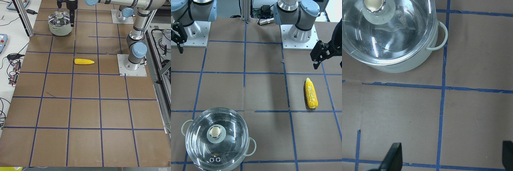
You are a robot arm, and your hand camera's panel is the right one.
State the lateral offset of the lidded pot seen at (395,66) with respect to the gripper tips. 116 mm to the left
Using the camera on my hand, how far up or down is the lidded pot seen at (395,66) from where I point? 77 mm up
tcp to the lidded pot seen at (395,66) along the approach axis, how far 246 mm
